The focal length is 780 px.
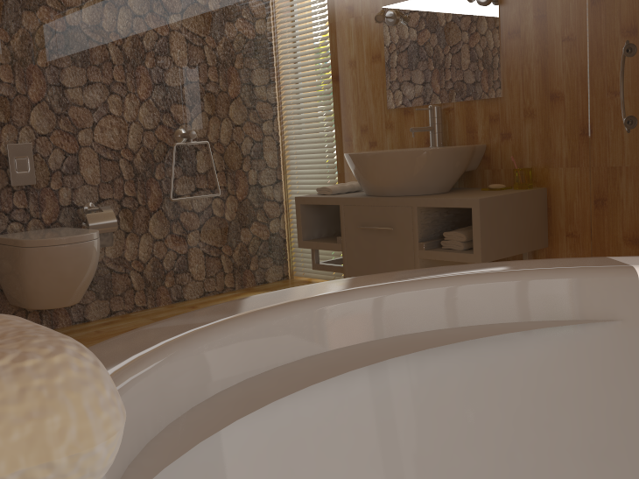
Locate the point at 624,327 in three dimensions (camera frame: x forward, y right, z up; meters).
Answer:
(0.83, 0.32, -0.09)

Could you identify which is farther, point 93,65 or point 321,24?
point 321,24

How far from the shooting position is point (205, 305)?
422 cm

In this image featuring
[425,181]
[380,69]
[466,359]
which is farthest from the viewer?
[380,69]

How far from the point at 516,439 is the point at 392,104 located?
3377 mm

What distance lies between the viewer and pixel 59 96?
3.78 m

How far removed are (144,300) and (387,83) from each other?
1.73 meters

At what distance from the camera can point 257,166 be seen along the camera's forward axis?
4637 millimetres

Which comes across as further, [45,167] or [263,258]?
[263,258]

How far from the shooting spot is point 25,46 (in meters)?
3.65

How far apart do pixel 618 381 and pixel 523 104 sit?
2.87 metres

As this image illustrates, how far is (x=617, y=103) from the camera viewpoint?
2.48 m

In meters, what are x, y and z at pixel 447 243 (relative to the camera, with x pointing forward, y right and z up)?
(3.39, 0.55, -0.02)

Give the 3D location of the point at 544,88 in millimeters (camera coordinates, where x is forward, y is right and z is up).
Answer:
(3446, 979, 659)

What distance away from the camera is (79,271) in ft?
11.1

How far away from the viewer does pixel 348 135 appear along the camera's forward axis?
4.36 metres

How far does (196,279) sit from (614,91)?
259 centimetres

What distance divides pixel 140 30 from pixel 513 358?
3.63 meters

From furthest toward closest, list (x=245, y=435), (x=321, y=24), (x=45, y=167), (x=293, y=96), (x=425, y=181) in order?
(x=293, y=96) → (x=321, y=24) → (x=45, y=167) → (x=425, y=181) → (x=245, y=435)

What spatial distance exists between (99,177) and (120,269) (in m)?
0.50

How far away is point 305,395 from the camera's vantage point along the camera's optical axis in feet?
2.43

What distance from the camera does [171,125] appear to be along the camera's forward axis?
13.8ft

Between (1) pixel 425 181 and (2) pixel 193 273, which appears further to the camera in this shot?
(2) pixel 193 273
